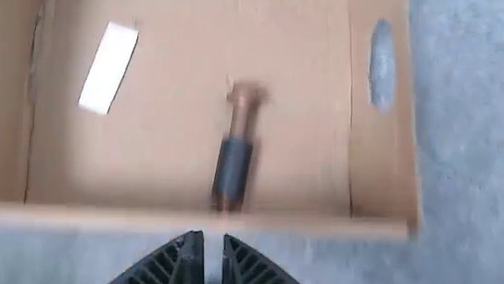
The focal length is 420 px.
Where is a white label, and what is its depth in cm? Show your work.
Location: (108, 66)
Endpoints: (92, 111), (124, 26)
Span in pixels = sqrt((124 - 92)^2 + (111 - 26)^2) = 91 px
Actual span: about 5.4 cm
Depth = focal length * actual span / span in pixels = 420 * 5.4 / 91 = 24.9 cm
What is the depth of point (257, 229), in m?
0.168
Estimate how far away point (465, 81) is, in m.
0.261
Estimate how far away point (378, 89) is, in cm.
23.0
